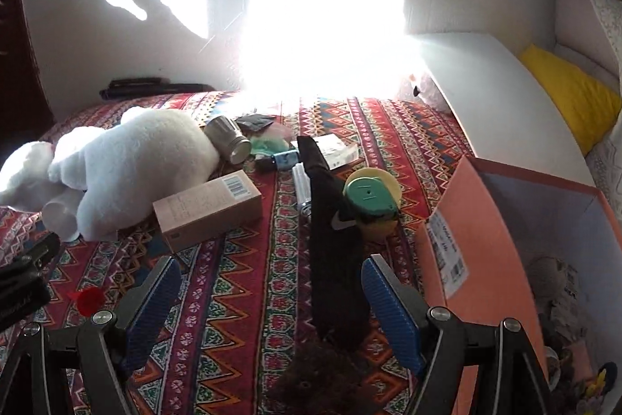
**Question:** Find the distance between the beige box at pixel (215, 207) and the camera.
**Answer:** 290 millimeters.

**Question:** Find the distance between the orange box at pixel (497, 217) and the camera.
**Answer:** 152 millimeters.

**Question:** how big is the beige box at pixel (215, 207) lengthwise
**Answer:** 114 millimeters.

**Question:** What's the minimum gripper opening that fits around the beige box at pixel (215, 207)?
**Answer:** 60 millimeters.

